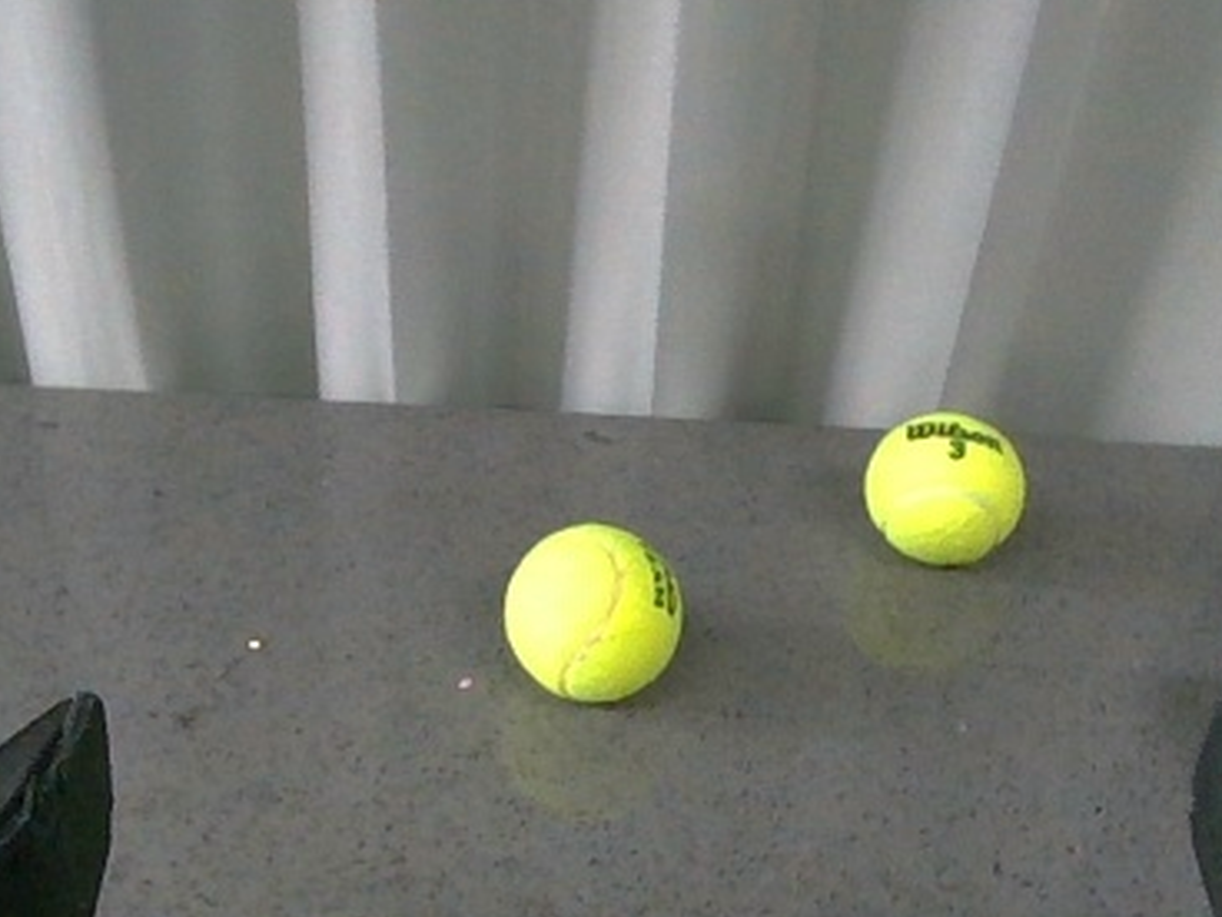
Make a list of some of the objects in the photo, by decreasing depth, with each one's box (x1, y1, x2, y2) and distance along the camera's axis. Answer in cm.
- yellow tennis ball: [863, 412, 1026, 565], 58.2 cm
- yellow tennis ball: [505, 522, 684, 701], 48.5 cm

